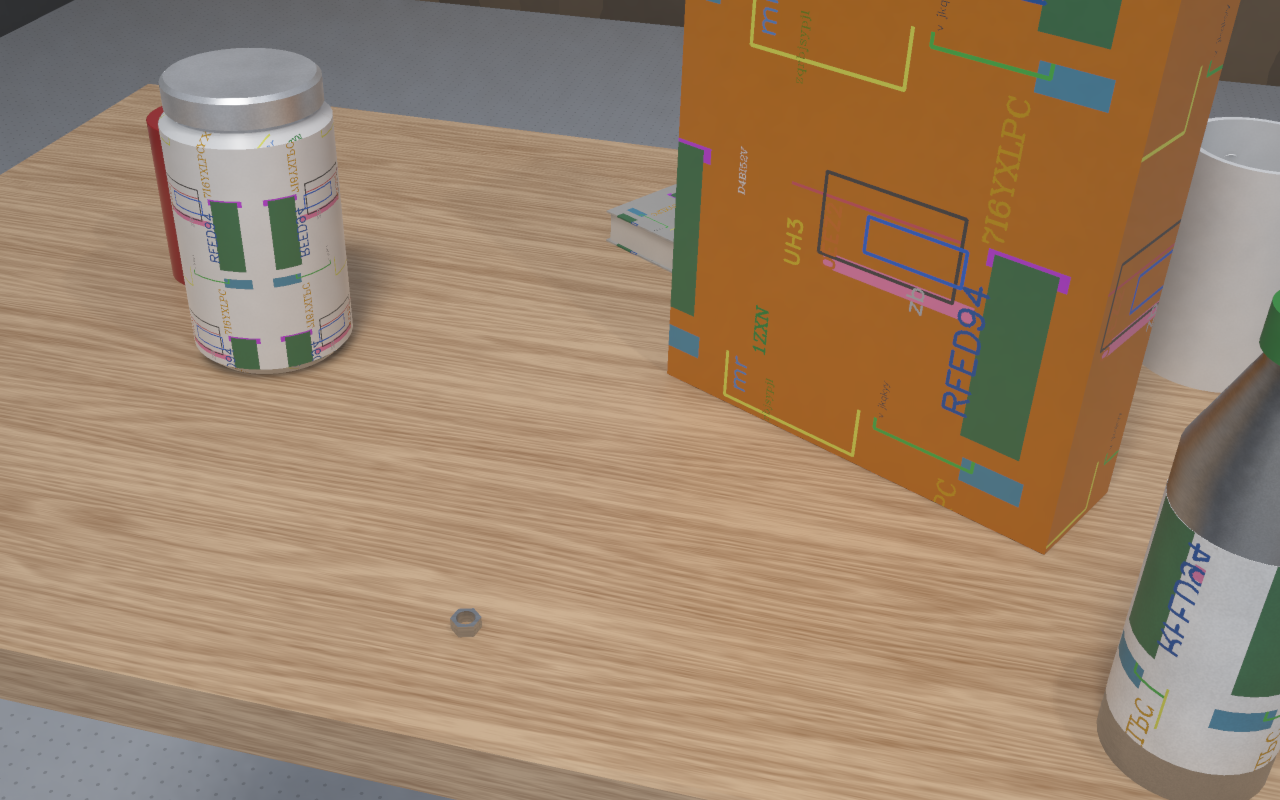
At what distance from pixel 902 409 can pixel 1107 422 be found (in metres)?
0.08

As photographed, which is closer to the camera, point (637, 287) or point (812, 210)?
point (812, 210)

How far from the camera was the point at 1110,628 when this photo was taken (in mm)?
495

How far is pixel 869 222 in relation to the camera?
0.52m

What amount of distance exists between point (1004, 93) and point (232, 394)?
1.160 ft

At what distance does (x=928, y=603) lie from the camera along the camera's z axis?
0.50 m

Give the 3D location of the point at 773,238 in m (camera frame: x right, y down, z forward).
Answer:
(0.055, -0.066, 0.557)

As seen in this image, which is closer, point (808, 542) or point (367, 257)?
point (808, 542)

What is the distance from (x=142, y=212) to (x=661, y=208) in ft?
0.95

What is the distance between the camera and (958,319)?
0.51m

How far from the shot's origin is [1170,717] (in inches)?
16.33

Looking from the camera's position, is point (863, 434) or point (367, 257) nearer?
point (863, 434)

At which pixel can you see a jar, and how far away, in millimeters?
(256, 207), 573 millimeters

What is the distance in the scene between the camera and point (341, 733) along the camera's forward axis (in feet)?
1.48

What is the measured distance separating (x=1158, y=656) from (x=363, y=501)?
301 mm

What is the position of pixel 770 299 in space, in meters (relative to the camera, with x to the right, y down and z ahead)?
(0.055, -0.042, 0.571)

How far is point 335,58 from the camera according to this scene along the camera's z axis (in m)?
3.71

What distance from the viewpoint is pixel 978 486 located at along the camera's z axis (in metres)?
0.54
